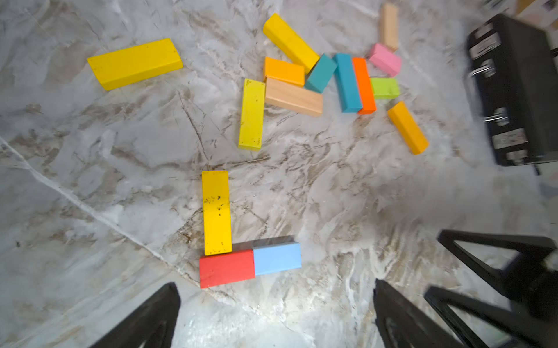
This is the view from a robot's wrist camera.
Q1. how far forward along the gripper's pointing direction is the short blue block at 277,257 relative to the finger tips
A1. 11.0 centimetres

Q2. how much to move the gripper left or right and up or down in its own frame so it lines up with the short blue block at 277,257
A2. right by 0.3 centimetres, down by 9.6 centimetres

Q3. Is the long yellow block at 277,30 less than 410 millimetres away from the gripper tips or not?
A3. yes

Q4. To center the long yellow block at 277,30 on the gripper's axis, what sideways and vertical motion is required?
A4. right by 0.4 centimetres, up by 14.4 centimetres

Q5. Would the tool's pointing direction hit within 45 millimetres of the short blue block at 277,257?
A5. no

